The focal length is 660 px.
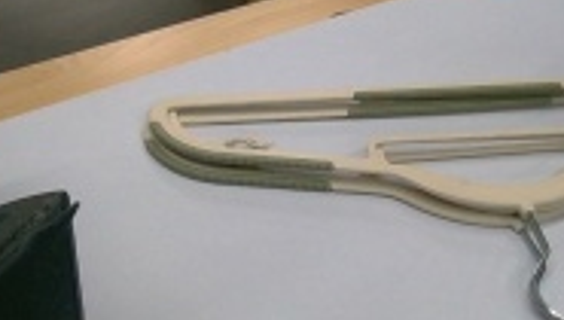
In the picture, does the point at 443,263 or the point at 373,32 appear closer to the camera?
the point at 443,263

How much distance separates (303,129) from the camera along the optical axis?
438 millimetres

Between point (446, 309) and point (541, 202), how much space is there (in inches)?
3.85

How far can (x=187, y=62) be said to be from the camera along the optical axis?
502 millimetres

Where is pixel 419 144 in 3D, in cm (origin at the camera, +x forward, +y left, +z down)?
(42.7, -8.9, -1.0)

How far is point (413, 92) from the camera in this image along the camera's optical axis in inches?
17.82

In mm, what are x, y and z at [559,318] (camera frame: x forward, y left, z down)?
(313, -135, 77)

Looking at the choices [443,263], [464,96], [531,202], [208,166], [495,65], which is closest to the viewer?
[443,263]

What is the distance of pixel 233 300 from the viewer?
0.32 m

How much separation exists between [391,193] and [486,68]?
17.7cm

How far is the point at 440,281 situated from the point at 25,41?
1.66 m

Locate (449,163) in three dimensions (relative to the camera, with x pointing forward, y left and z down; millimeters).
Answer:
(413, -106, 2)

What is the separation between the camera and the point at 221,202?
381mm

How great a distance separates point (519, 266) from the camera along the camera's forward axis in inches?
13.50

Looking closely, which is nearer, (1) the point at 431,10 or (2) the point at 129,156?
(2) the point at 129,156

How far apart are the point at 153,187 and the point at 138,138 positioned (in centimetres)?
5.0

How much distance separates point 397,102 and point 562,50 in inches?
6.87

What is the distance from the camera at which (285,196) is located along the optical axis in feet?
1.26

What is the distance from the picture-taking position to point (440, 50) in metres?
0.53

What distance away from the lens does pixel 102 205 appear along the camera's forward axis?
376 mm

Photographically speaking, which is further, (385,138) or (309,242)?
(385,138)

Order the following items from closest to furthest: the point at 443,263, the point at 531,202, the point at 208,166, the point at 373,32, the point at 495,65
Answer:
the point at 443,263, the point at 531,202, the point at 208,166, the point at 495,65, the point at 373,32

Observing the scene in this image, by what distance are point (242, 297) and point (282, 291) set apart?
0.02m
